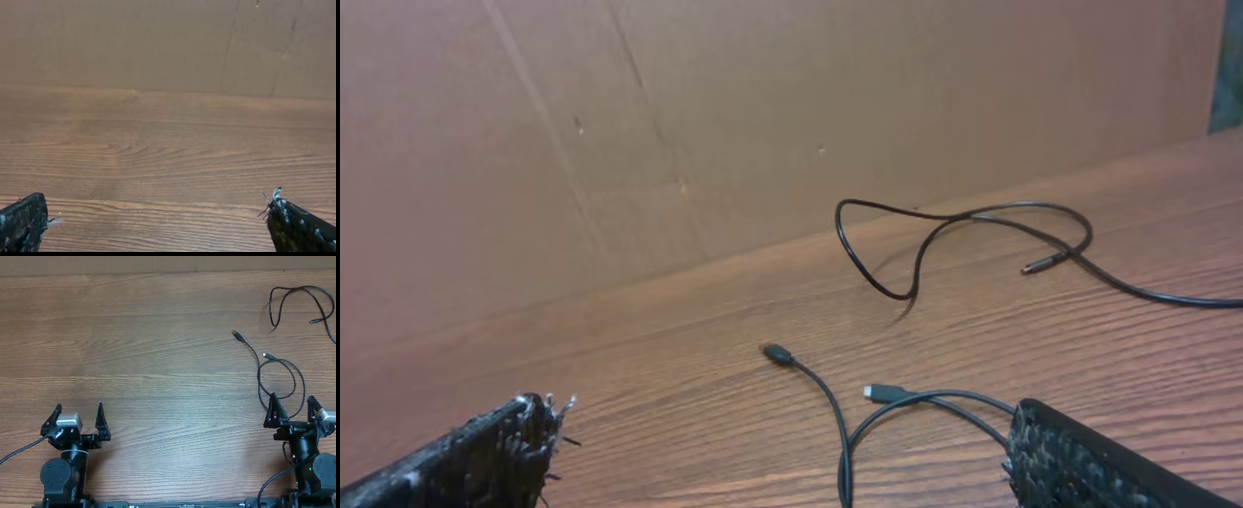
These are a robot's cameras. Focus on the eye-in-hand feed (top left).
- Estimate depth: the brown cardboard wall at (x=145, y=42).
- 56.2 centimeters
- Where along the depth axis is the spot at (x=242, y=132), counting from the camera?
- 46.7 centimeters
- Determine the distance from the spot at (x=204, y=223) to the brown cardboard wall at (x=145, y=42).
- 44.3 centimeters
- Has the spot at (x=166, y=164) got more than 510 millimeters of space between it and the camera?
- nope
